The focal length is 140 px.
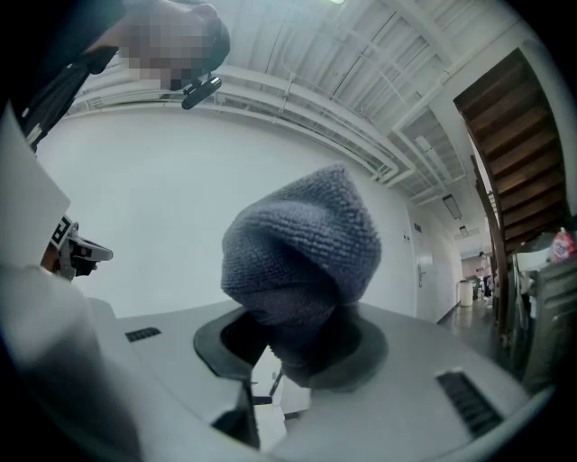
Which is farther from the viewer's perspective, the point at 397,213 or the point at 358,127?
the point at 397,213

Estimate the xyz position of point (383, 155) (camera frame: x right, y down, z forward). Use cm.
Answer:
(103.3, -83.3, 126.6)

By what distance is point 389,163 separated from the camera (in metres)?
1.34

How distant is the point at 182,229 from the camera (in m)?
0.70

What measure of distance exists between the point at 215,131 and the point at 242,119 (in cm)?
35.0

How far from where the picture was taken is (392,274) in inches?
49.59

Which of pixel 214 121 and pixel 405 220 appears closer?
pixel 214 121

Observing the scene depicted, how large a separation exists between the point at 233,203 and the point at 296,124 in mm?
951

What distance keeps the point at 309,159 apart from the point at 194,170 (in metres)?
1.04

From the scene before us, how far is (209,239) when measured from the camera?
752 mm

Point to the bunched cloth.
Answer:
(302, 262)

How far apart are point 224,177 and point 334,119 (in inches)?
45.25

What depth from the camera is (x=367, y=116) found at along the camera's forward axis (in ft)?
3.74

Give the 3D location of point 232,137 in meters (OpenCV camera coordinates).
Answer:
(-0.555, -0.833, 1.042)

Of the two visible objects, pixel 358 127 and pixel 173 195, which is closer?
pixel 173 195

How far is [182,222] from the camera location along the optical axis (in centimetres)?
71.4

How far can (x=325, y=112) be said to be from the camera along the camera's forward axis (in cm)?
101.8

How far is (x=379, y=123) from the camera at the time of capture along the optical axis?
116.4cm
